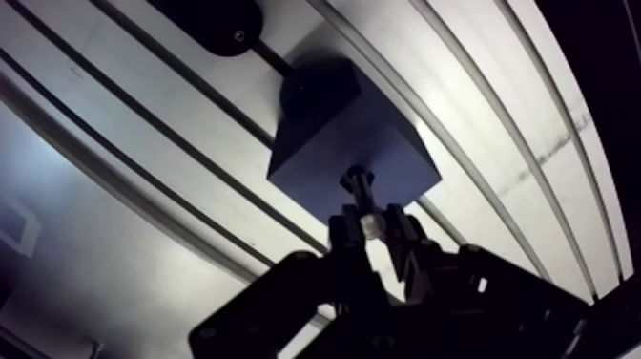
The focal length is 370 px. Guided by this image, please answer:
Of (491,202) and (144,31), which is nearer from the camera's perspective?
(144,31)

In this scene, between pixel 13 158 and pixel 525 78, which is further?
pixel 13 158

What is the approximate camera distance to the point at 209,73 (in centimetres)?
24.7

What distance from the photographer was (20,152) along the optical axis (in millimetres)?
270

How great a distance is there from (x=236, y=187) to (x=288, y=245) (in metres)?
0.076

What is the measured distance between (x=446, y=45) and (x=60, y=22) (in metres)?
0.294

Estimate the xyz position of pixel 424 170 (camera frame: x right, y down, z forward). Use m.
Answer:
(0.069, -0.007, 0.206)

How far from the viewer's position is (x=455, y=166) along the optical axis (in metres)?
0.284

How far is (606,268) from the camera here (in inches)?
14.31

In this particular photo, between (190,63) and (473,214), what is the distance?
0.271 metres

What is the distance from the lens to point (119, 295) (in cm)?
38.1

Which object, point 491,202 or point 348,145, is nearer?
point 348,145

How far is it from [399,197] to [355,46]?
0.352ft

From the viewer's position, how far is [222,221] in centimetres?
32.2

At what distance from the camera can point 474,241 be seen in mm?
330

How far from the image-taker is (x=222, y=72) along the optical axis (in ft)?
0.809

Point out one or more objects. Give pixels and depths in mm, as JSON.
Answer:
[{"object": "small dark bolt", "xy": [360, 188], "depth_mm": 192}, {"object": "blue block", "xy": [324, 129], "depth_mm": 194}]

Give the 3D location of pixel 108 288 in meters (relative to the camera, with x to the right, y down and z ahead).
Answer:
(-0.235, 0.125, 0.375)
